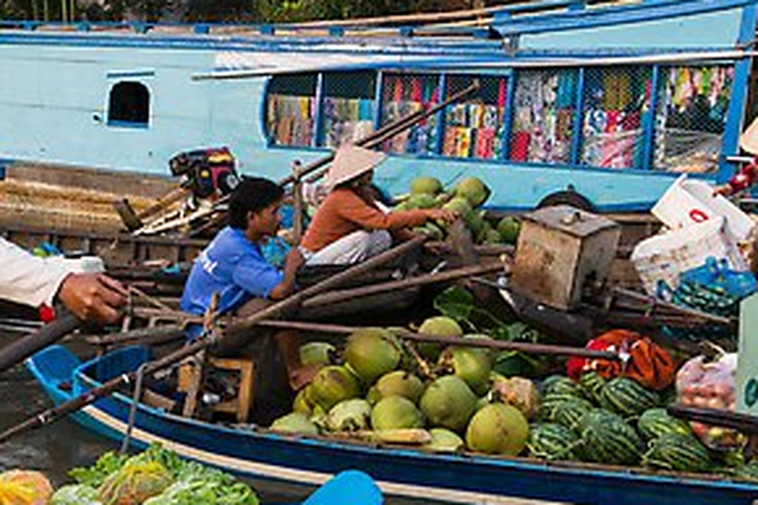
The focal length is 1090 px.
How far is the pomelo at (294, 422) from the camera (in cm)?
622.3
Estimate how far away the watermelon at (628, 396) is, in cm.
592.2
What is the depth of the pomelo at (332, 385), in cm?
638.7
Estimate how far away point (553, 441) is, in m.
5.785
